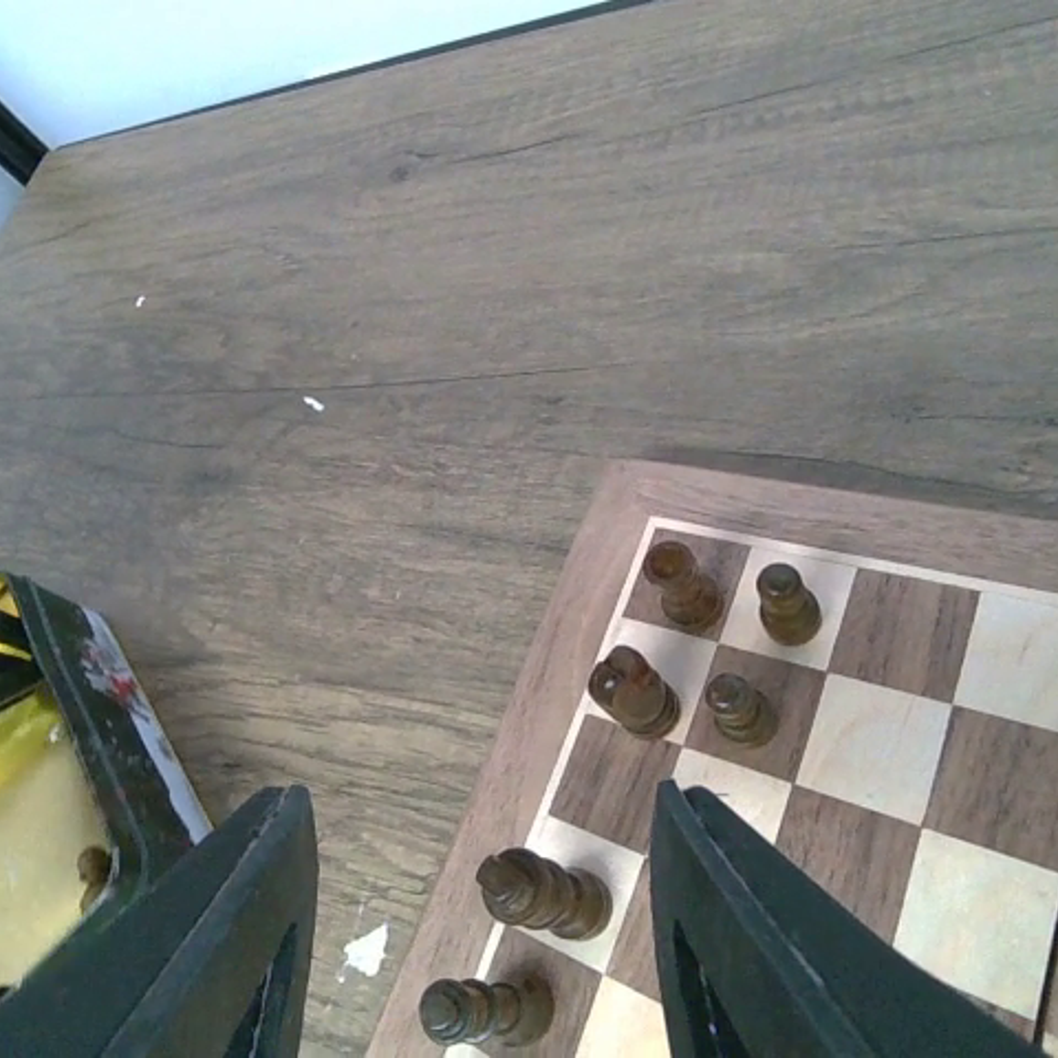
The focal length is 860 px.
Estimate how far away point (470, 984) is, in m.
0.197
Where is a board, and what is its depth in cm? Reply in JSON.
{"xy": [920, 776], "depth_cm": 20.5}
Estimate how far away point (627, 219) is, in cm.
36.7
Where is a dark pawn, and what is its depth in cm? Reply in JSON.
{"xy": [527, 891], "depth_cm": 18.7}
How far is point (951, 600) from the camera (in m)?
0.219
